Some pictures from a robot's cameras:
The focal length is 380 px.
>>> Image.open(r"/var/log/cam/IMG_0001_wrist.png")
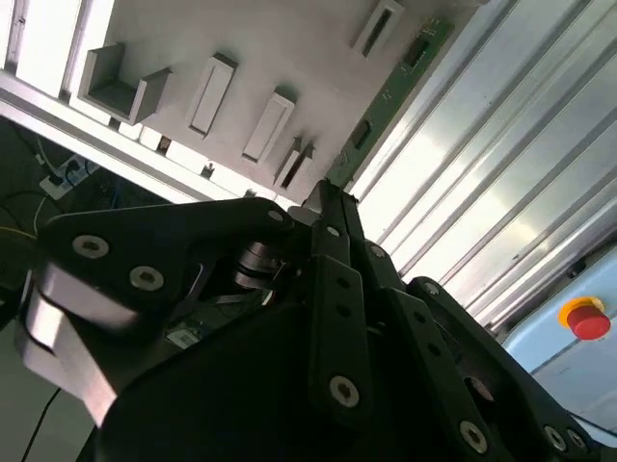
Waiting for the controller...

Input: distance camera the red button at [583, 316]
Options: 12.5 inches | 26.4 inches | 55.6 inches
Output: 12.5 inches
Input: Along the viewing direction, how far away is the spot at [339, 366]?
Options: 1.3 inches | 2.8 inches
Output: 2.8 inches
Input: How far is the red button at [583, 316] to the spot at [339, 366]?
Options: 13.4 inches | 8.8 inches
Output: 13.4 inches
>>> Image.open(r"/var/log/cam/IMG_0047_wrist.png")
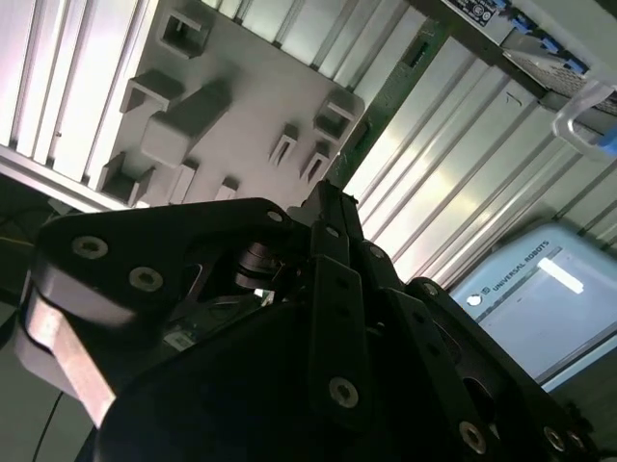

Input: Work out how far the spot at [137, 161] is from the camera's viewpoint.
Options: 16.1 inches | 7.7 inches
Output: 16.1 inches
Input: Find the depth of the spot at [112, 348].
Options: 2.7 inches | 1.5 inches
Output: 2.7 inches
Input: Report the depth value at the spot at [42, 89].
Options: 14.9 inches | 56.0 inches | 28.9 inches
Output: 14.9 inches
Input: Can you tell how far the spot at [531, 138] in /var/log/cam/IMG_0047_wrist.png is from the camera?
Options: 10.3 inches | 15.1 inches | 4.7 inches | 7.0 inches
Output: 15.1 inches
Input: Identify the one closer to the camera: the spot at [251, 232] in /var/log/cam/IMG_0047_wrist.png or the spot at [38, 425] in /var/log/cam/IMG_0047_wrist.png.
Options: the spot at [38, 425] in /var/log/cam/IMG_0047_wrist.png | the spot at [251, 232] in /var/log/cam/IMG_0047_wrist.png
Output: the spot at [251, 232] in /var/log/cam/IMG_0047_wrist.png
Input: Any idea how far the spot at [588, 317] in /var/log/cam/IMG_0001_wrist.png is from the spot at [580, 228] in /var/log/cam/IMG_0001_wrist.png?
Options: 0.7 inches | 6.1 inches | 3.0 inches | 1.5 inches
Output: 3.0 inches
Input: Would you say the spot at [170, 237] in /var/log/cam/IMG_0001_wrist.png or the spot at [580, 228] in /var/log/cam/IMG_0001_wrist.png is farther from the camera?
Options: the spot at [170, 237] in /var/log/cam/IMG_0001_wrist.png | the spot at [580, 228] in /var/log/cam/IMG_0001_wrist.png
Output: the spot at [580, 228] in /var/log/cam/IMG_0001_wrist.png
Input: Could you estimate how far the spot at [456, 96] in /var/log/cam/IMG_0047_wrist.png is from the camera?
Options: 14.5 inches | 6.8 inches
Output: 14.5 inches
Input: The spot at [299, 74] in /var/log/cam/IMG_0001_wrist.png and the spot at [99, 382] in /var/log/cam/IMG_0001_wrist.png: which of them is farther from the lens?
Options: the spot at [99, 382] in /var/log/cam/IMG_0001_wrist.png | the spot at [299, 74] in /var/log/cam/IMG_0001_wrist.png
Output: the spot at [299, 74] in /var/log/cam/IMG_0001_wrist.png
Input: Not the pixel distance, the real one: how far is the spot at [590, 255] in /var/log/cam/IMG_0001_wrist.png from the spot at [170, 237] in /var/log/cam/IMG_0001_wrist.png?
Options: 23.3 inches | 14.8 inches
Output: 14.8 inches
